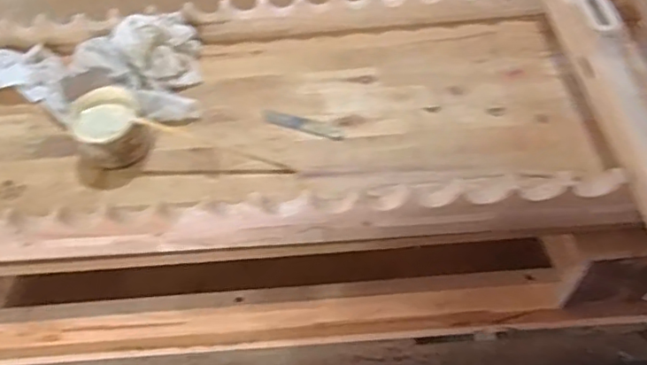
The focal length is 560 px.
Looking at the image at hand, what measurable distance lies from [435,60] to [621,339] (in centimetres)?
40.6

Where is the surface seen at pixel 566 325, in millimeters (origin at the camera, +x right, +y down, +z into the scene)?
(292, 174, 692)

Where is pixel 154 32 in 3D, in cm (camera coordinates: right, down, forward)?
(-21.7, -19.1, 72.2)

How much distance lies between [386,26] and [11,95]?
499 mm

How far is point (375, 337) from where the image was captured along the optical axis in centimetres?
69.6

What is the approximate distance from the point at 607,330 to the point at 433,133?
31.9 cm

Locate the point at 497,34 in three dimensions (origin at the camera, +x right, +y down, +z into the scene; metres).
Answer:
(0.226, -0.192, 0.760)

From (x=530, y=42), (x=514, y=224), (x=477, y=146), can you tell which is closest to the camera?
(x=514, y=224)

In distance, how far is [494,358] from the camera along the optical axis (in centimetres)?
69.0

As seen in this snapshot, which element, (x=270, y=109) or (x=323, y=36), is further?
(x=323, y=36)

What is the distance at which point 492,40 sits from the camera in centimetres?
75.3

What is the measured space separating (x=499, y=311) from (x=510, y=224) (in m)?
0.157

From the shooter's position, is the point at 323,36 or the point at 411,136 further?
the point at 323,36

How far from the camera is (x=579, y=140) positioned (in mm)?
641

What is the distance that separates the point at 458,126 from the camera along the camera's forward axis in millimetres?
670

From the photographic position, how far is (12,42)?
750mm

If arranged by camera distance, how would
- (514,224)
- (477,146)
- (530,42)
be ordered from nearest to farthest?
(514,224)
(477,146)
(530,42)

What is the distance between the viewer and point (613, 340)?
685 millimetres

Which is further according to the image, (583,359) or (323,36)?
(323,36)

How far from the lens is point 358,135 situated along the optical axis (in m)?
0.657

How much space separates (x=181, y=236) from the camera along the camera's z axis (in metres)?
0.571

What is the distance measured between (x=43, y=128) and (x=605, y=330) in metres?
0.729

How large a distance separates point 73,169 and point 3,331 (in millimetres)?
219
